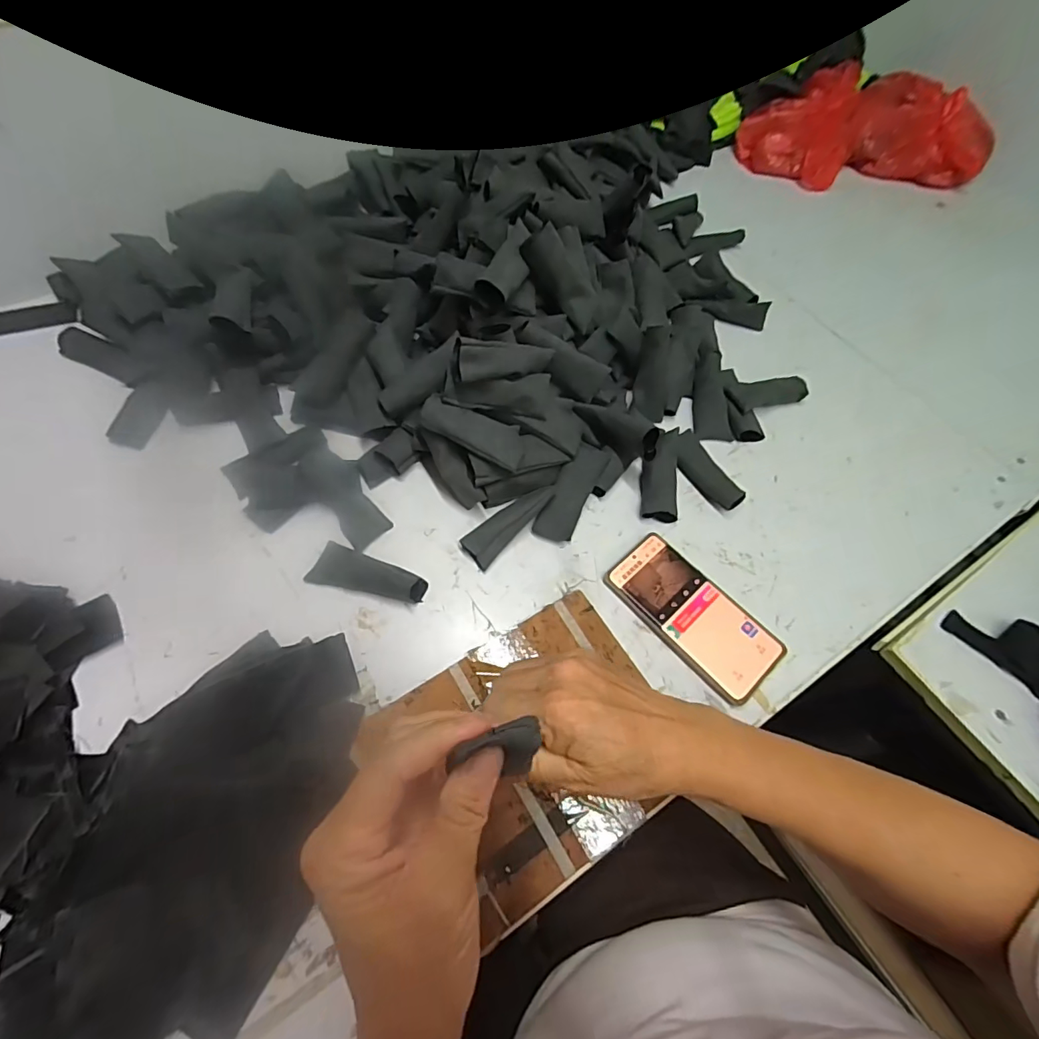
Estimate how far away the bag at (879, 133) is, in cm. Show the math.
Edges: (733, 140), (994, 137)
Physical span parallel to the image plane ~ 43.3 cm
Span in pixels = sqrt((994 - 733)**2 + (140 - 137)**2) = 261 px
Focal length ~ 500 px
Depth = focal length * physical span / span in pixels = 500 * 43.3 / 261 = 83.0 cm
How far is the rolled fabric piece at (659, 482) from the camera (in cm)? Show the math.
Edges: (660, 431), (659, 522)
Physical span parallel to the image plane ~ 9.5 cm
Span in pixels = sqrt((660 - 659)**2 + (522 - 431)**2) = 91 px
Depth = focal length * physical span / span in pixels = 500 * 9.5 / 91 = 52.2 cm
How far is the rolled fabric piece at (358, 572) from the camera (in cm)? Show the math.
Edges: (316, 561), (428, 584)
Physical span parallel to the image plane ~ 10.6 cm
Span in pixels = sqrt((428 - 316)**2 + (584 - 561)**2) = 114 px
Depth = focal length * physical span / span in pixels = 500 * 10.6 / 114 = 46.5 cm
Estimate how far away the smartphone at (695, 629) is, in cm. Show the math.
Edges: (622, 557), (762, 679)
Physical span parallel to the image plane ~ 17.2 cm
Span in pixels = sqrt((762 - 622)**2 + (679 - 557)**2) = 186 px
Depth = focal length * physical span / span in pixels = 500 * 17.2 / 186 = 46.2 cm
